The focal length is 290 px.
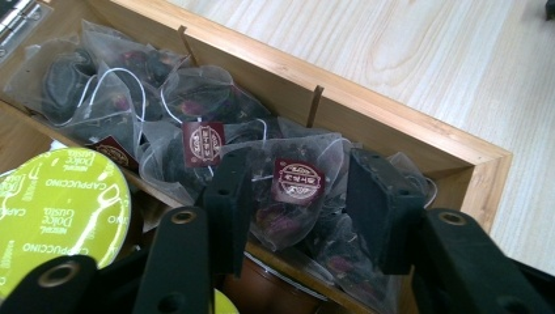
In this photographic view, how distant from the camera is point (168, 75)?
149 millimetres

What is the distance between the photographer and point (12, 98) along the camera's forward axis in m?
0.125

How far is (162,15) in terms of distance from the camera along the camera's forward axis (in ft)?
0.444

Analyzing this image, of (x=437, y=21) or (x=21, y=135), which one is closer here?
(x=21, y=135)

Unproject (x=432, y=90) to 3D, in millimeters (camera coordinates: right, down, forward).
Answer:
(113, -48, 206)

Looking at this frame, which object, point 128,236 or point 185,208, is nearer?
point 185,208

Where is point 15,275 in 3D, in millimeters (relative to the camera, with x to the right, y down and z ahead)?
(-85, 38, 92)

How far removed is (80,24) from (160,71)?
0.175ft

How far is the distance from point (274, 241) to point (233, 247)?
0.038 m

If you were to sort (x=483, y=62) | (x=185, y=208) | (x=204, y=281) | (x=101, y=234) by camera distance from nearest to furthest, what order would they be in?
(x=204, y=281) < (x=185, y=208) < (x=101, y=234) < (x=483, y=62)

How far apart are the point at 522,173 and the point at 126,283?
23.3cm

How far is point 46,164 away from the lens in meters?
0.104

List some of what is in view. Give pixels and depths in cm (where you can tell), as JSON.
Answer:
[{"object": "dark red tag", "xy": [297, 178], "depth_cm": 11.2}, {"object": "divider", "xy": [314, 109], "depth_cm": 13.2}, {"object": "yellow-green cappuccino capsule", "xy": [59, 209], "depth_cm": 9.8}, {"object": "mesh tea bag", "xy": [288, 209]}]

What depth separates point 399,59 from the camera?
0.214 meters

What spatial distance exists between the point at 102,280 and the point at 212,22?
0.381ft

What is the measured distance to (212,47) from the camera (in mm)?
131

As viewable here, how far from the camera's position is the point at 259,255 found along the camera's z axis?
103 mm

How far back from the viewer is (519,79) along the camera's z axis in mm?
208
